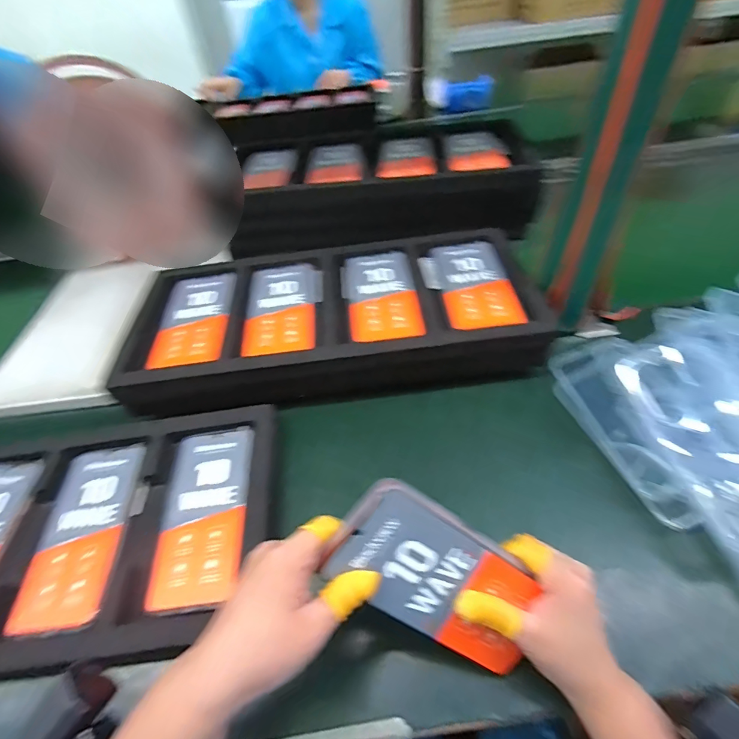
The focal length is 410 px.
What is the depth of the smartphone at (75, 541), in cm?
39.7
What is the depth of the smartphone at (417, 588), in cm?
27.4
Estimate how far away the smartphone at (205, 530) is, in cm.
39.6
